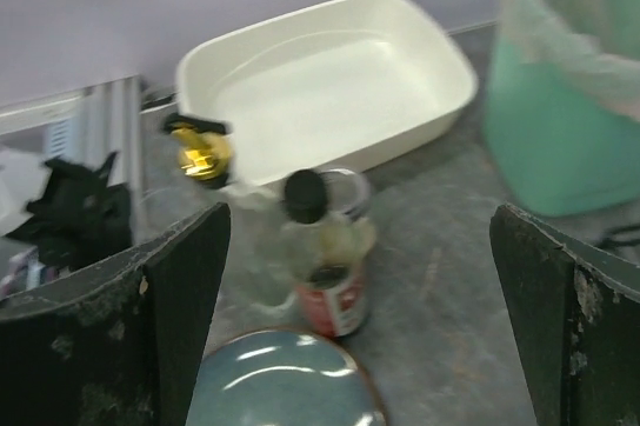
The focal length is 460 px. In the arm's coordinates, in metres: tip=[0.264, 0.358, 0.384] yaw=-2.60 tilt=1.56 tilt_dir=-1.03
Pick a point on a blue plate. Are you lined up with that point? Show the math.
Blue plate: at (274, 384)
Where the gripper would land if lowered straight down: (365, 418)
Error right in the picture: about -0.090 m
Error up in the picture: about 0.033 m
Picture right, in the arm's axes = (cos(yaw), sin(yaw)) = (cos(-2.60), sin(-2.60)) = (-0.857, -0.516)
Picture up, in the arm's axes = (-sin(yaw), cos(yaw)) = (0.516, -0.857)
Move = error right * picture right + error up * picture up = -0.090 * (-0.857, -0.516) + 0.033 * (0.516, -0.857) = (0.094, 0.018) m
New position = tip + move = (0.264, 0.358) + (0.094, 0.018) = (0.358, 0.376) m
Distance to move = sqrt(0.094^2 + 0.018^2) = 0.096 m
Lined up (within 0.02 m)? 0.096 >= 0.02, so no
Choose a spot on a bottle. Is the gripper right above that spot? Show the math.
Bottle: at (324, 243)
Where the gripper would land if lowered straight down: (365, 418)
Error right in the picture: about -0.028 m
Error up in the picture: about 0.086 m
Picture right, in the arm's axes = (cos(yaw), sin(yaw)) = (cos(-2.60), sin(-2.60)) = (-0.857, -0.516)
Picture up, in the arm's axes = (-sin(yaw), cos(yaw)) = (0.516, -0.857)
Move = error right * picture right + error up * picture up = -0.028 * (-0.857, -0.516) + 0.086 * (0.516, -0.857) = (0.068, -0.059) m
New position = tip + move = (0.264, 0.358) + (0.068, -0.059) = (0.332, 0.299) m
Distance to move = sqrt(0.068^2 + (-0.059)^2) = 0.090 m
Lined up (within 0.02 m)? 0.090 >= 0.02, so no
